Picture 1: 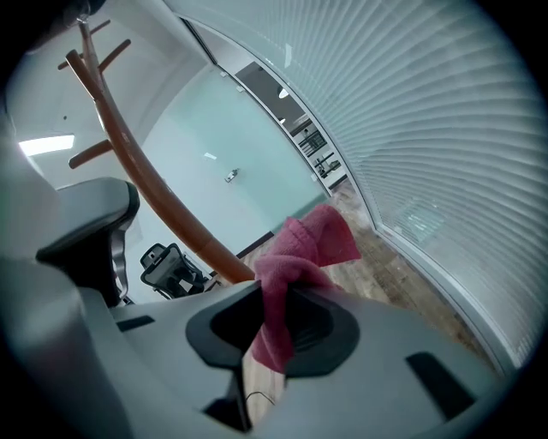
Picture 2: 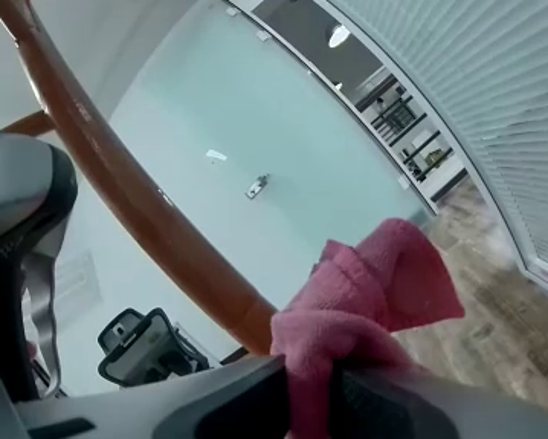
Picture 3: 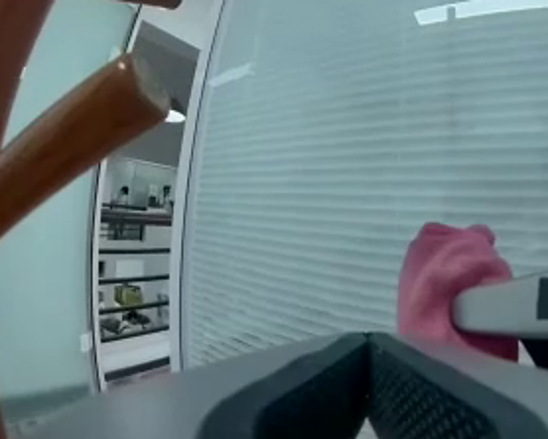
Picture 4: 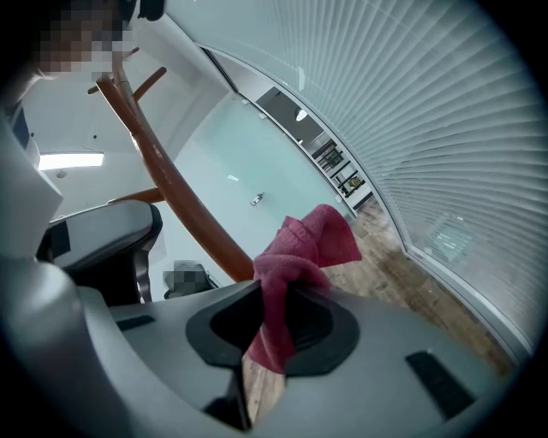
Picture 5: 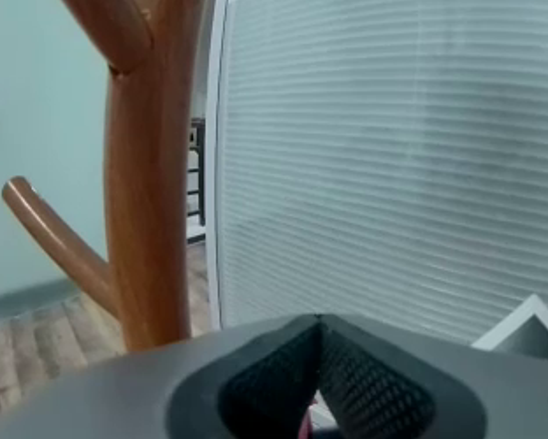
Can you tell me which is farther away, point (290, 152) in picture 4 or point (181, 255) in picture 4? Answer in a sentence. Point (181, 255) in picture 4 is the farther one.
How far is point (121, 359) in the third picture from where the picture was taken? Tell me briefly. 1.542 m or so.
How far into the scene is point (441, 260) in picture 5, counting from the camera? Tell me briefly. 0.372 m from the camera.
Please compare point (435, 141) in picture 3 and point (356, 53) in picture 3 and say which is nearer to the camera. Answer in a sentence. It's point (435, 141) in picture 3.
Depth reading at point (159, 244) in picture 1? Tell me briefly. Maybe 0.869 m.
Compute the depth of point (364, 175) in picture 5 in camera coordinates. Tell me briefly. Depth: 0.432 m.
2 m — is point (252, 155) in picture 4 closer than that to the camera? yep
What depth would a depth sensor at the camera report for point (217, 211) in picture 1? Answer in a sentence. Point (217, 211) in picture 1 sits about 1.453 m away.
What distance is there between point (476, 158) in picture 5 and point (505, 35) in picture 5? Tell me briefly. Close to 0.190 m.
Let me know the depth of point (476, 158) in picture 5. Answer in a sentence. I'd say 0.306 m.
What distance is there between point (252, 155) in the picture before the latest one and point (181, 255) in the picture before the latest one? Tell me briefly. Best guess: 1.822 m.
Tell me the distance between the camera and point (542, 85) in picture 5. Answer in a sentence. I'd say 0.218 m.
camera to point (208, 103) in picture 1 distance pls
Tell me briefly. Around 1.022 m.
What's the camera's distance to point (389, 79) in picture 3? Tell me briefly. Somewhere near 0.409 m.
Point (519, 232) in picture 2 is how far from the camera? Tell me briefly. Around 0.401 m.
